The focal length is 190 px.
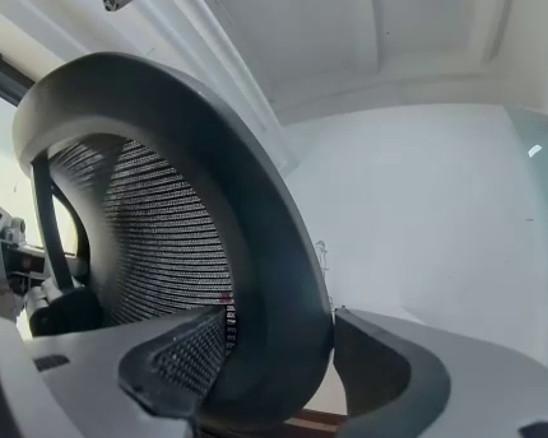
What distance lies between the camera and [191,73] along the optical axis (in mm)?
784

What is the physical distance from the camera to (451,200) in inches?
40.18

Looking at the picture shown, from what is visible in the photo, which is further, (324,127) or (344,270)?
(324,127)

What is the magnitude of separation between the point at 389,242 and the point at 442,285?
44.7 centimetres

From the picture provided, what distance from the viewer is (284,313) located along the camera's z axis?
87mm

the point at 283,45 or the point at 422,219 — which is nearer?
the point at 422,219

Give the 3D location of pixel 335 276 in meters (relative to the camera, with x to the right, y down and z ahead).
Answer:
(0.415, 0.392, 1.228)

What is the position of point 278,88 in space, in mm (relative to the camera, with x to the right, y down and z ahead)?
(48, -1668, 2179)

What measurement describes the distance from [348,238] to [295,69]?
1997 mm

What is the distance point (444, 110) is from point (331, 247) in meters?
1.555

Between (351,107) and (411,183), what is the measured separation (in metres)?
1.056

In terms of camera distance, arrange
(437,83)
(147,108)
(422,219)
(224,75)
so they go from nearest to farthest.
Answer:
(147,108) → (224,75) → (422,219) → (437,83)

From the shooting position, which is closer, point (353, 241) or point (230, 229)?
point (230, 229)

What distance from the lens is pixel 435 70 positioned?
4.648 feet

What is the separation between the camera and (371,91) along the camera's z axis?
1.697 metres

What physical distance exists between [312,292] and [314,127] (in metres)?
1.837

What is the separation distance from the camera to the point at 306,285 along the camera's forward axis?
8.6 centimetres

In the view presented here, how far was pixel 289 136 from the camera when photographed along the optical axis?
174.4 cm

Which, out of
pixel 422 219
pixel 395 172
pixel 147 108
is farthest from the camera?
pixel 395 172

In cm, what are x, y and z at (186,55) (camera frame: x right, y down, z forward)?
(-41.8, -77.3, 70.4)

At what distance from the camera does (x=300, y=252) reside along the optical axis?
0.278 feet

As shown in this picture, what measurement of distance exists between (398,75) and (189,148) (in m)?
2.568

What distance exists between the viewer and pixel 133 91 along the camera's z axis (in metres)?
0.072
